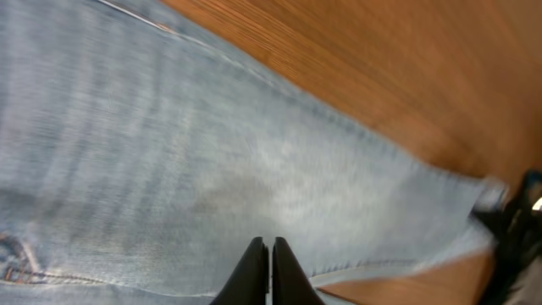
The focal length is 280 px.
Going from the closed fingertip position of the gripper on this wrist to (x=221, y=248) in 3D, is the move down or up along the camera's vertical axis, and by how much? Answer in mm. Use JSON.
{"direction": "down", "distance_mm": 58}

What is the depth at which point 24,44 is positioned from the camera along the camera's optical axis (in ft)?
0.591

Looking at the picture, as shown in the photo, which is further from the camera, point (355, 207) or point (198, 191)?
point (355, 207)

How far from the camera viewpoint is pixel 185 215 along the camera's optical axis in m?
0.244

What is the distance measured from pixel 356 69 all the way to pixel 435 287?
406 millimetres

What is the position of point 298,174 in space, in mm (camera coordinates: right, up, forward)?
(29, -22, 296)

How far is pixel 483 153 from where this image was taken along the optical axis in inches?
19.16

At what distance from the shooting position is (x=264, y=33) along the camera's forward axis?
259mm

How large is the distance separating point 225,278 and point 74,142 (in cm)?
17.9

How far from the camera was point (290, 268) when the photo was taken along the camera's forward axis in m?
0.071

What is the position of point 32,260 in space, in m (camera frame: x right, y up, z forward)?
(-0.174, -0.078, 0.198)

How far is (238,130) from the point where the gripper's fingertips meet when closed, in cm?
17.3

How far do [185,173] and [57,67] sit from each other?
118 mm

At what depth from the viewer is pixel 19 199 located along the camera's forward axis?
19.0 centimetres

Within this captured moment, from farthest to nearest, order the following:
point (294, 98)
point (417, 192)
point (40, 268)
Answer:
point (417, 192) > point (294, 98) > point (40, 268)

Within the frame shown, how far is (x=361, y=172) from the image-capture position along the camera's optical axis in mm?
342

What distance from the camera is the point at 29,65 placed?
0.183 m

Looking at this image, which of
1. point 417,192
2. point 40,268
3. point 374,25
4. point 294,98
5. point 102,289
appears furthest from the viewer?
point 417,192

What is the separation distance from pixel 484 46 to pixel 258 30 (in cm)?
40.8

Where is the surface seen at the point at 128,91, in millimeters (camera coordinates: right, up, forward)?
(-111, 48, 211)

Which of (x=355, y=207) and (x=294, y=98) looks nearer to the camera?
(x=294, y=98)

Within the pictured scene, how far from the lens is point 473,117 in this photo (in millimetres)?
455

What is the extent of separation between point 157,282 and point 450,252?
1.571 feet

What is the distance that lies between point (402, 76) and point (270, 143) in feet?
0.700

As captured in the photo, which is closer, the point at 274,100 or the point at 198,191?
the point at 198,191

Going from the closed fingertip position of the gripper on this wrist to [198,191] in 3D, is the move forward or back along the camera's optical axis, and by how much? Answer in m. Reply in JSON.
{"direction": "forward", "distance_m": 0.152}

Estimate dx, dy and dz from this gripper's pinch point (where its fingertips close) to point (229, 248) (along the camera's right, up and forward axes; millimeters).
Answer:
(-40, -60, 174)
